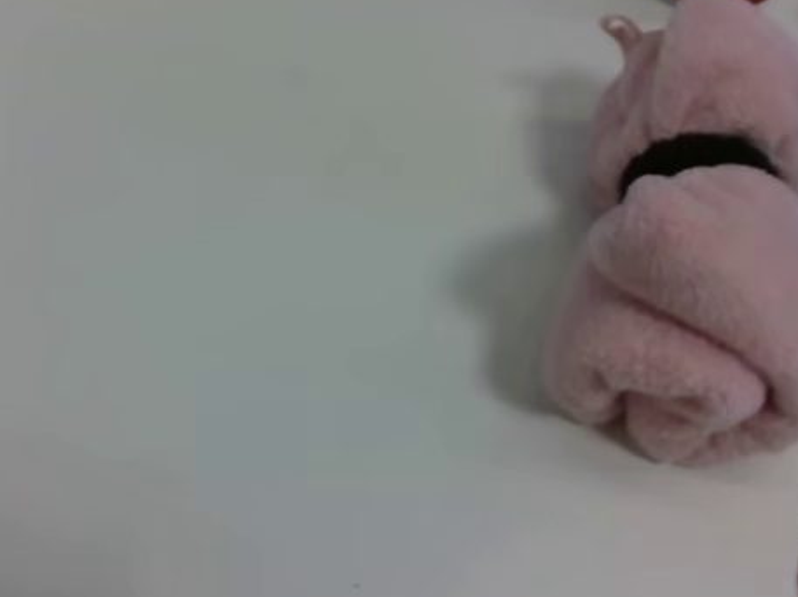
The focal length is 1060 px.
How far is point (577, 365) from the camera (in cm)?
36.0
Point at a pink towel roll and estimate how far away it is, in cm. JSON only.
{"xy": [694, 337], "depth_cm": 33.9}
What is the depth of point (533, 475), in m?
0.383
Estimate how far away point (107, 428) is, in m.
0.400
